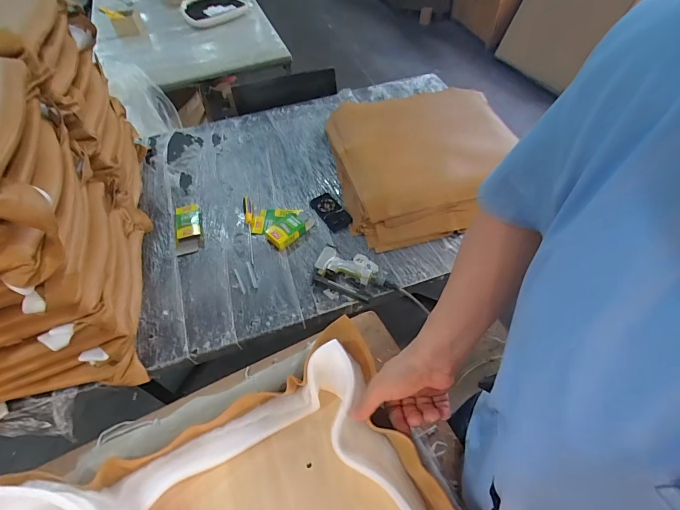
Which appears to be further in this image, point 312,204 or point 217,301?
point 312,204

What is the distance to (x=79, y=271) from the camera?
2.577ft

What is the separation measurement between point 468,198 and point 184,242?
905mm

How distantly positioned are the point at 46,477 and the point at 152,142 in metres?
1.319

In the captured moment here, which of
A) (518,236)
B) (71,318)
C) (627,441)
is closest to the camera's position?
(627,441)

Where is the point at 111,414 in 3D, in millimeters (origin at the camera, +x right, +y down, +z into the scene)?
(-991, 689, 1598)

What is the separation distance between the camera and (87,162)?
3.258ft

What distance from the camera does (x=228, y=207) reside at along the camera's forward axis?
1271mm

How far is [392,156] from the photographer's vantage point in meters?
1.209

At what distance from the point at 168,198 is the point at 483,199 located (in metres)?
1.199

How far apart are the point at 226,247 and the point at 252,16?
183.1 centimetres

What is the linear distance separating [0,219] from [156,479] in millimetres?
448

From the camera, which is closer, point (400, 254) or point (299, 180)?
point (400, 254)

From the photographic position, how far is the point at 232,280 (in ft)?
3.617

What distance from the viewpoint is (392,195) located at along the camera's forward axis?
115.9 cm

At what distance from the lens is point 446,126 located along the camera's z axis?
1.254m

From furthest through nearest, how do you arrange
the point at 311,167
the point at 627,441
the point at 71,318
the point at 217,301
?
the point at 311,167
the point at 217,301
the point at 71,318
the point at 627,441

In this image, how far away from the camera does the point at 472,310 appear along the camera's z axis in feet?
1.376

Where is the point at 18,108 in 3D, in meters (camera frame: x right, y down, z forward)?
(-0.605, -0.276, 0.695)

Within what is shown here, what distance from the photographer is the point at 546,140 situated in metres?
0.272

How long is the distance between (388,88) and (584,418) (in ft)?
5.422

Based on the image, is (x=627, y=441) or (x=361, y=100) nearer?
(x=627, y=441)

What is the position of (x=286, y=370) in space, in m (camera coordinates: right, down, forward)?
(-0.081, 0.173, 0.551)
